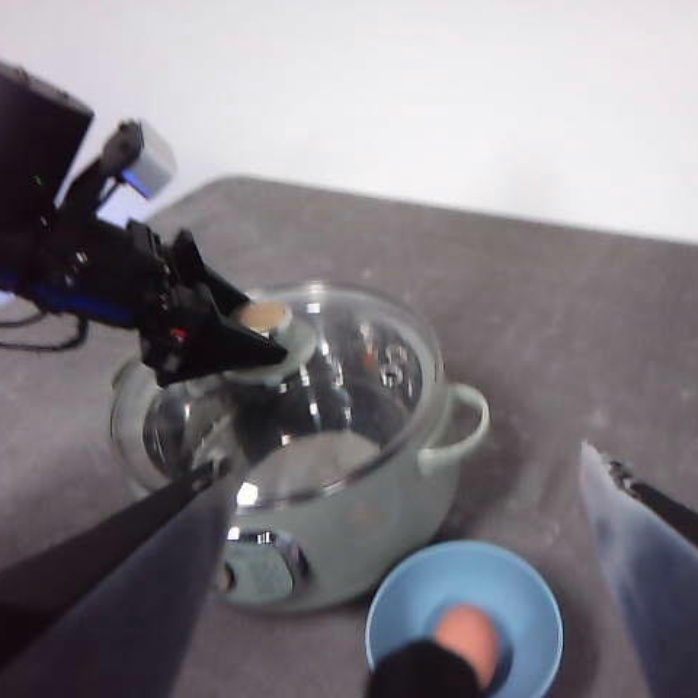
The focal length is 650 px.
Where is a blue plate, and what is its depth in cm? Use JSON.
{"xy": [445, 575], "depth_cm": 45.0}
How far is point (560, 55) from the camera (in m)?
0.751
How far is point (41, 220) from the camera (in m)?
0.341
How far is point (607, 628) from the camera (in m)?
0.449
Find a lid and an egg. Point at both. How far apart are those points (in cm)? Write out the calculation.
Lid: pixel (309, 422), depth ~ 56.8 cm
Egg: pixel (464, 631), depth ~ 41.5 cm
Difference in the image plane ~ 16.8 cm
Depth difference = 56.8 - 41.5 = 15.3 cm
Distance = sqrt(difference in the image plane**2 + depth difference**2) = sqrt(16.8**2 + 15.3**2) = 22.7 cm
